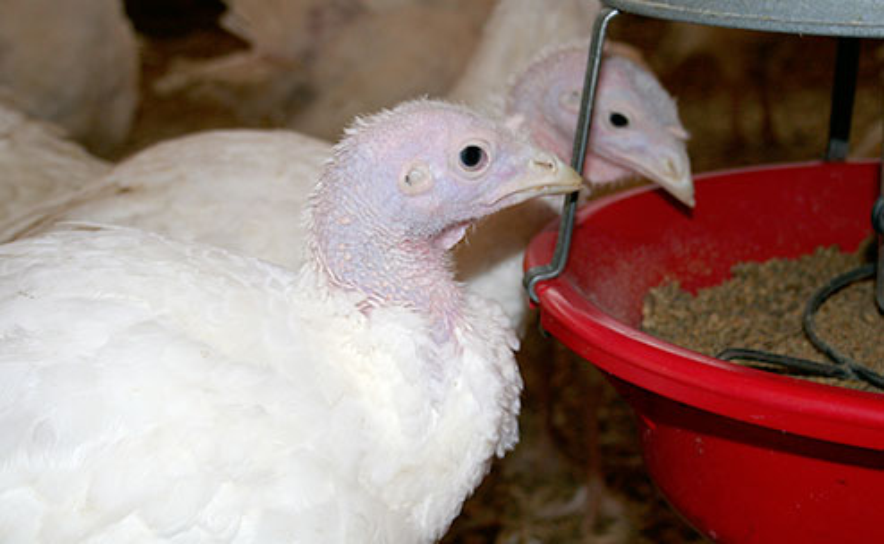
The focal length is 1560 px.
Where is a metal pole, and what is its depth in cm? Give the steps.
Position in the image: (577, 160)
Opposite edges: (537, 299), (605, 6)
Span in the image = √((605 - 537)² + (299 - 6)²) = 301 px
Physical span ≈ 17.0 cm
Distance = focal length × physical span / span in the image = 1560 × 17.0 / 301 = 88.1 cm
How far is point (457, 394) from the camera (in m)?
0.870
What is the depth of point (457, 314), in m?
0.894
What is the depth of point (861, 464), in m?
0.769
